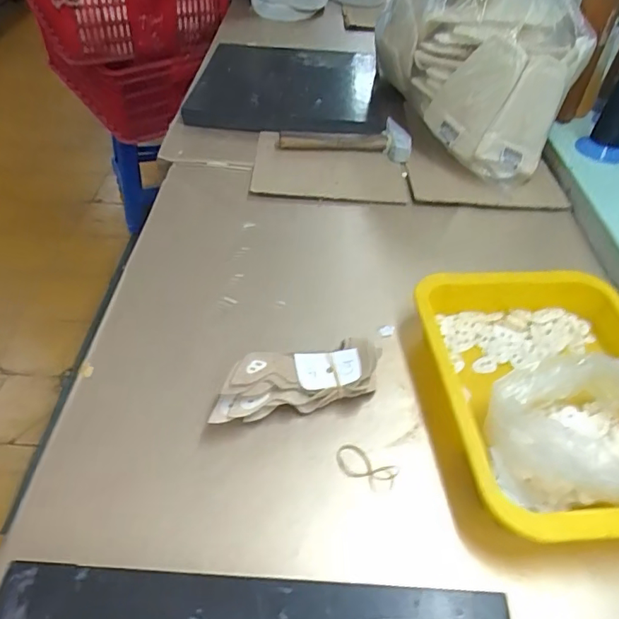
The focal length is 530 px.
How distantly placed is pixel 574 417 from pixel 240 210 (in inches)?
16.72

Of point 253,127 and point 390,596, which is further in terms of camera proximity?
point 253,127

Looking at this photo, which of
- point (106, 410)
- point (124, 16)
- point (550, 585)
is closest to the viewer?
point (550, 585)

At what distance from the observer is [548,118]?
2.212 feet

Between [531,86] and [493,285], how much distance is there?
30.3cm

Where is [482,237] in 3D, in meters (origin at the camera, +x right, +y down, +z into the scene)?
(0.213, -0.089, 0.645)

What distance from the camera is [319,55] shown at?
95.2cm

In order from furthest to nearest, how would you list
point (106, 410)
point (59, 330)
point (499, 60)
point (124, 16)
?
point (59, 330) → point (124, 16) → point (499, 60) → point (106, 410)

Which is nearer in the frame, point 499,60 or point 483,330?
point 483,330

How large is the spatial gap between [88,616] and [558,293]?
0.466m

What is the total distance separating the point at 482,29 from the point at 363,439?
54.8cm

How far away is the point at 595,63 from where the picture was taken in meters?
0.732

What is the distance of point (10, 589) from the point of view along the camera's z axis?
0.310 m

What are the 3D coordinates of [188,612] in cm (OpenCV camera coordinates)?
(-7.0, 17.6, 30.5)

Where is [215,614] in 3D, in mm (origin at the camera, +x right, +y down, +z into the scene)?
(-54, 177, 305)

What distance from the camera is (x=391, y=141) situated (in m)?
0.746

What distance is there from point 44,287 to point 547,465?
1.520 metres

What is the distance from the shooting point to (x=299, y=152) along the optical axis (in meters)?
0.728

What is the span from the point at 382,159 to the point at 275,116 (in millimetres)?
169

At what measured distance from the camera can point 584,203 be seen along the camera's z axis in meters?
0.682

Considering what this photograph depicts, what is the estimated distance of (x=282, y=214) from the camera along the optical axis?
654 mm

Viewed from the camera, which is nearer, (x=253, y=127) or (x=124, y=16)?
(x=253, y=127)

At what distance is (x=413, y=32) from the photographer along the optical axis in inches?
27.74
